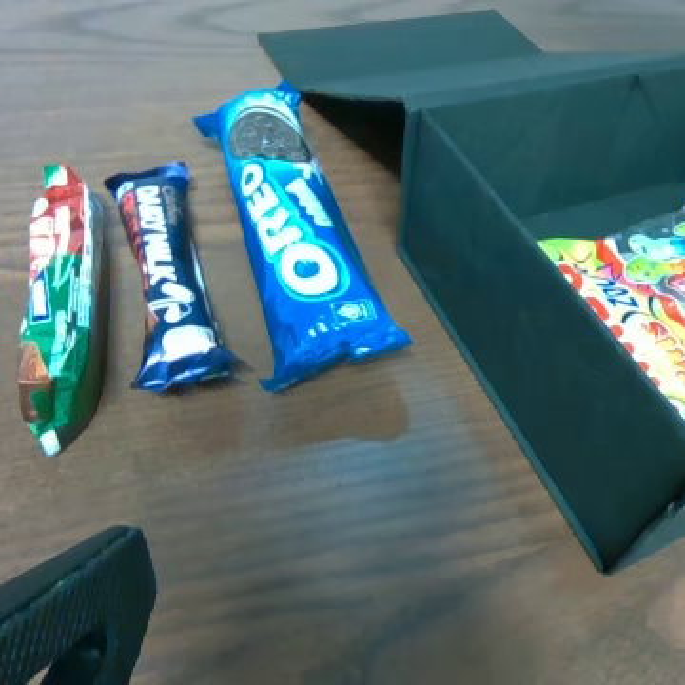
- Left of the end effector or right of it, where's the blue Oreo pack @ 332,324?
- left
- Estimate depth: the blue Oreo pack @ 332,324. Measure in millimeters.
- around 237 millimeters
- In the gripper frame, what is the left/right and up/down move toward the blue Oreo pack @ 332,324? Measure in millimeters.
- left: 37 millimeters, down: 25 millimeters
